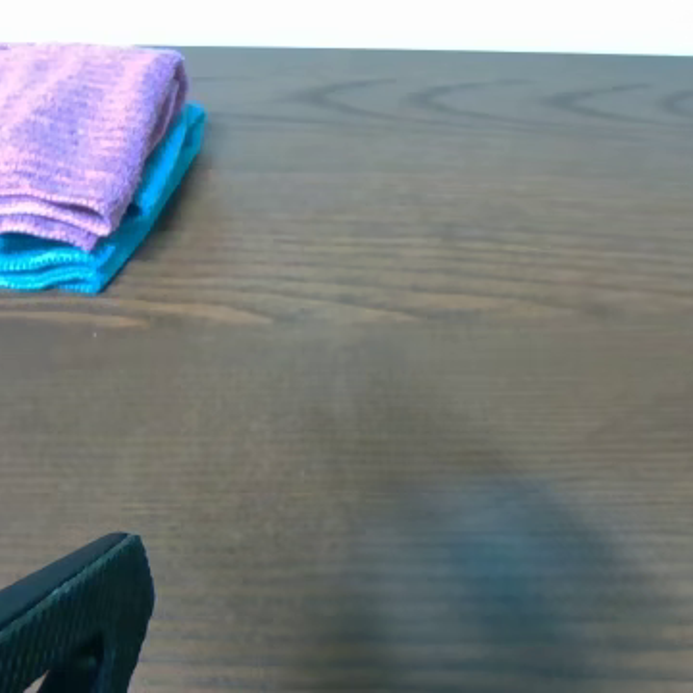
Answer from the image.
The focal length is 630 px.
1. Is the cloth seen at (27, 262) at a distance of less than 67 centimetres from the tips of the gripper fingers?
yes
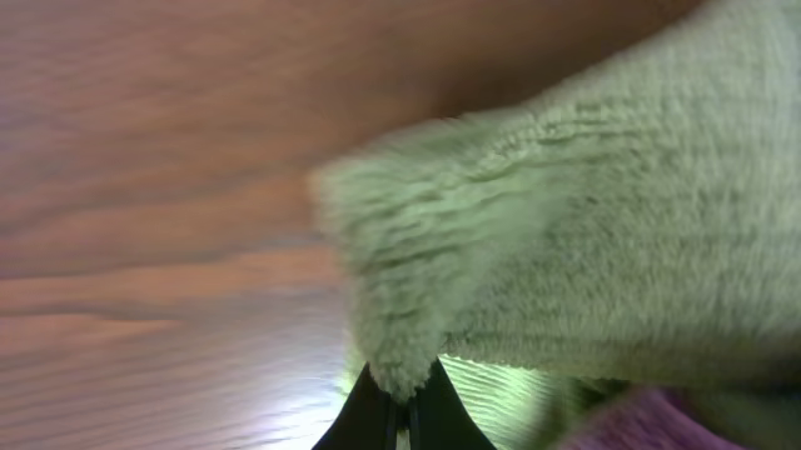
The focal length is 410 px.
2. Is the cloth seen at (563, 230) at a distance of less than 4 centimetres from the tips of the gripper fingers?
no
